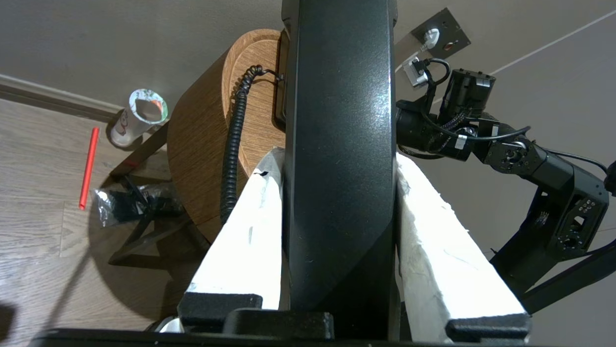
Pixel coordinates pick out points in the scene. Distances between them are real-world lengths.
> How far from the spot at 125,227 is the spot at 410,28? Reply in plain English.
roughly 89.1 cm
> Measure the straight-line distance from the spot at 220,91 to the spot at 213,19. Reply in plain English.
Around 31.0 cm.
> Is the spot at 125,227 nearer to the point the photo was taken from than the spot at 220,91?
Nope.
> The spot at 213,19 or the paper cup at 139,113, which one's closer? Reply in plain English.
The spot at 213,19 is closest.
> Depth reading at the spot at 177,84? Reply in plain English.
It's 81.6 cm away.
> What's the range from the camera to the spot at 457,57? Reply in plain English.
I'd estimate 88.9 cm.
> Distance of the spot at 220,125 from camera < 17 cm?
Nope.
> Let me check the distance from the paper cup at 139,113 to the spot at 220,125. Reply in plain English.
Estimated: 55.2 cm.
